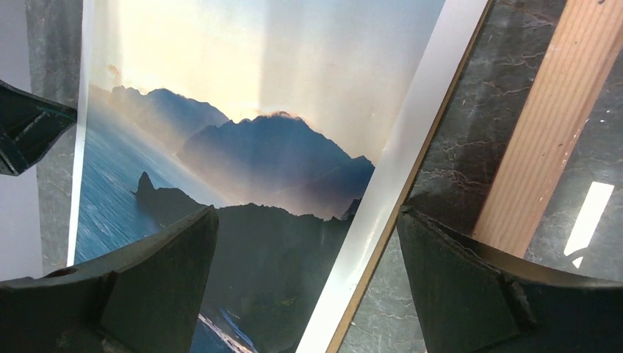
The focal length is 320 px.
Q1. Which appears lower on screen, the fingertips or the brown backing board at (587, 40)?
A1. the fingertips

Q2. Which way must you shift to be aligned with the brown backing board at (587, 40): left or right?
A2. right

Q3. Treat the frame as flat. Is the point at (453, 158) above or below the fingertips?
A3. above

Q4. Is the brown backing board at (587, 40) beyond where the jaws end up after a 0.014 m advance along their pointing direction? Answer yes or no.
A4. yes

